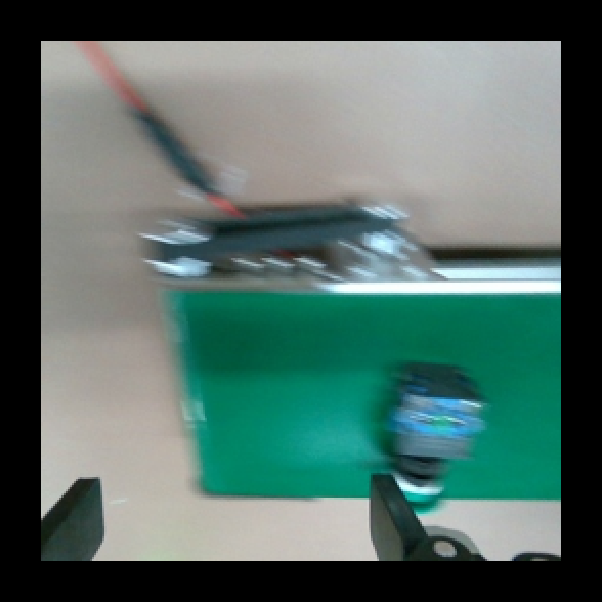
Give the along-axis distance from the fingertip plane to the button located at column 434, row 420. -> 7.2 cm
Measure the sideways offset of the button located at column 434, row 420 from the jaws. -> right by 9.7 cm
